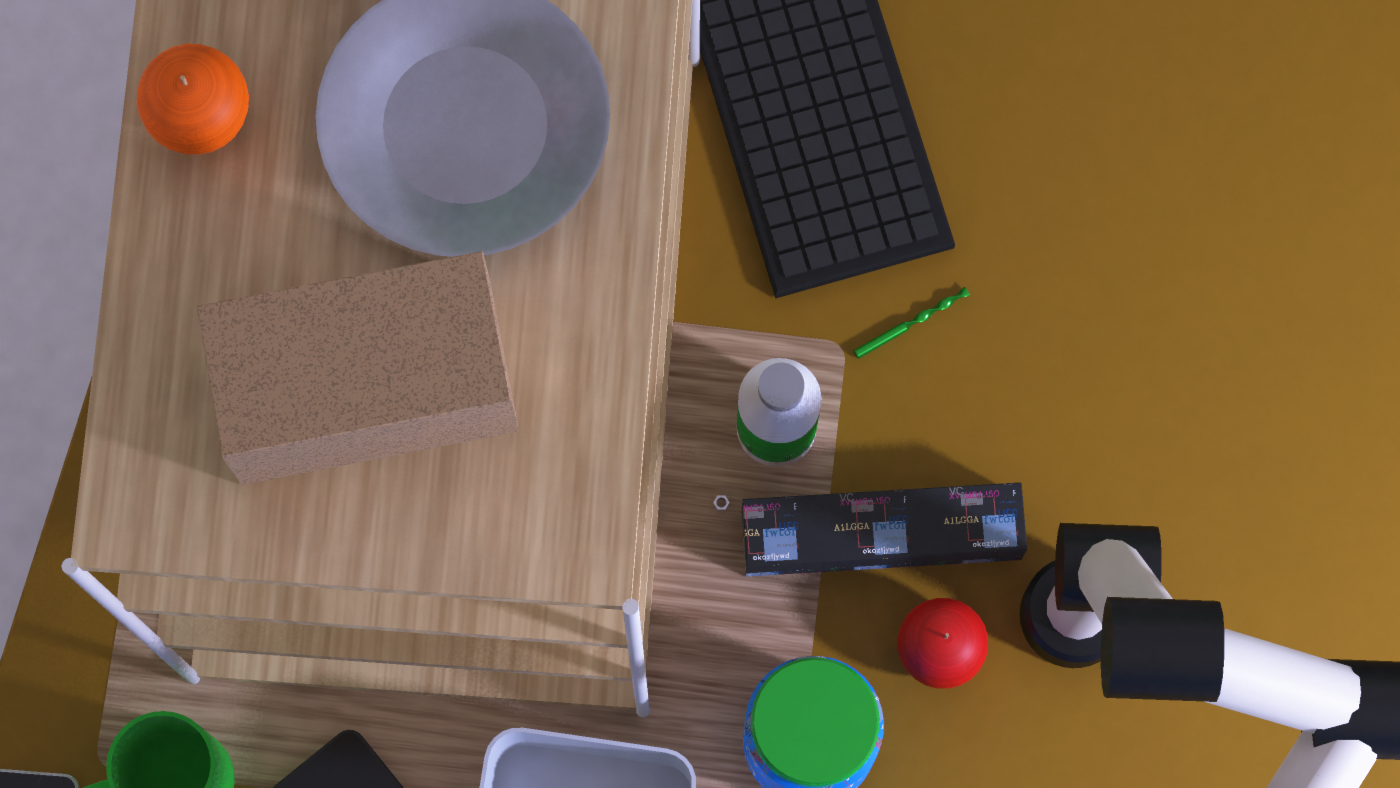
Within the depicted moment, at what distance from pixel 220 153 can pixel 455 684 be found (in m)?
0.51

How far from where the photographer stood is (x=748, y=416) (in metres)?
2.16

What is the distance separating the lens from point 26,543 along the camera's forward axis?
2951mm

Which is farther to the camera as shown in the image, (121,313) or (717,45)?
(717,45)

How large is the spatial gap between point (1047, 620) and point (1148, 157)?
0.34 m

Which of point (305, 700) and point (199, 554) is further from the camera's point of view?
point (305, 700)

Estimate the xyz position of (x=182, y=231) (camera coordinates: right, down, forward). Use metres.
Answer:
(-0.287, -0.090, 1.823)

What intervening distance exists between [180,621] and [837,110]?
0.59m

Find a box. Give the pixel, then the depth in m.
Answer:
[357, 368], 1.727 m

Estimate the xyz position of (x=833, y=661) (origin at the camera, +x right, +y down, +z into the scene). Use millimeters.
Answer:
(86, 172, 2113)

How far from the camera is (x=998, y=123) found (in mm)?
2310

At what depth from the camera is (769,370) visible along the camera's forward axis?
2.13 meters

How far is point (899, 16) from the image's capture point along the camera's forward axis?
91.61 inches

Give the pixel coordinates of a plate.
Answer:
[462,121]

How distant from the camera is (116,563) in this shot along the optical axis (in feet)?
5.85

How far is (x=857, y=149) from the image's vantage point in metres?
2.29

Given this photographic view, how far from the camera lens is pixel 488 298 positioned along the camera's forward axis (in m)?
1.74

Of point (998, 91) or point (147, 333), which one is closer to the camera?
point (147, 333)

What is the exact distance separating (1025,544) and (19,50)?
1276 millimetres
